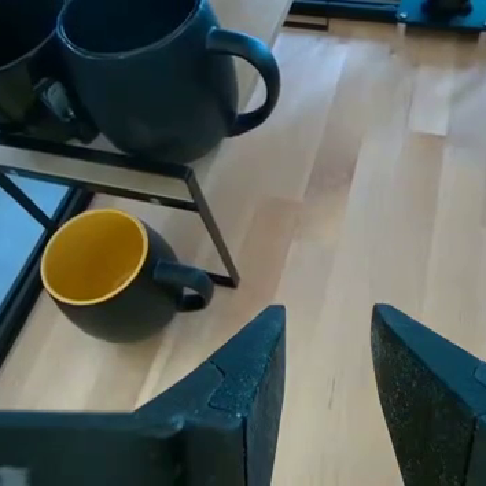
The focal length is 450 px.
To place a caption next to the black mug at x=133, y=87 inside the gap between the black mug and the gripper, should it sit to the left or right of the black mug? right
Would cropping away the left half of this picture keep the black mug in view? no
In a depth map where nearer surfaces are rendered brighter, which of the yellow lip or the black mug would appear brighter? the black mug
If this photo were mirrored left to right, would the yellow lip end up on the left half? no
